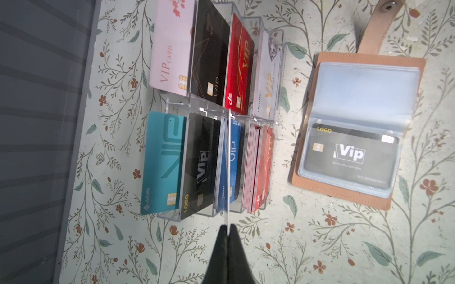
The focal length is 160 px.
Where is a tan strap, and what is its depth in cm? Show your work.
Location: (379, 26)
Endpoints: (369, 20), (388, 30)
Span in the image = sqrt((388 - 369)^2 + (30 - 20)^2) = 21 px
Real span: about 2.3 cm
Depth = focal length * real span / span in the image = 160 * 2.3 / 21 = 17.5 cm
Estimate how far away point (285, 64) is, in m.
0.21
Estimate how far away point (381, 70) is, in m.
0.18
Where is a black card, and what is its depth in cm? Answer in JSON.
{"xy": [350, 157], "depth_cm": 18.2}
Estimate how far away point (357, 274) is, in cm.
19.1
